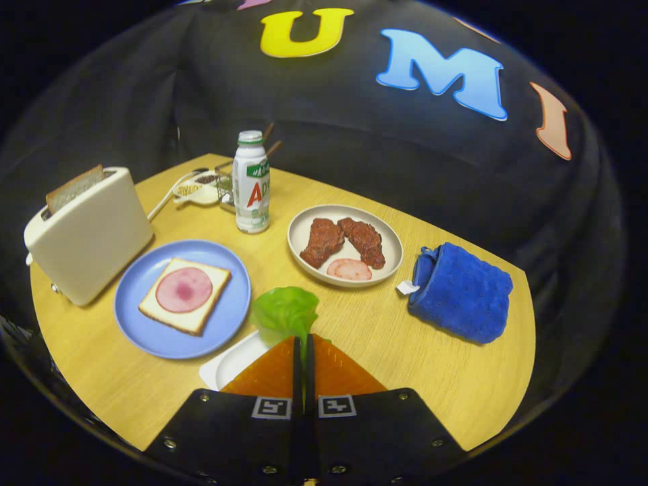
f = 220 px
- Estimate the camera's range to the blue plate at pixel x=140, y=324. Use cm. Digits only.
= 19.3
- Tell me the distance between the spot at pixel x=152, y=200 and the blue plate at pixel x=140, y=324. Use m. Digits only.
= 0.414
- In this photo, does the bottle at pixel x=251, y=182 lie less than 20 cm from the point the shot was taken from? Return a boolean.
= false
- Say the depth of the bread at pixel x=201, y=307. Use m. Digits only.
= 0.230
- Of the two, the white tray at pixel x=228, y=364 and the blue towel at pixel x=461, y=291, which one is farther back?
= blue towel
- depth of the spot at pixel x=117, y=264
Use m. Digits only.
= 0.237
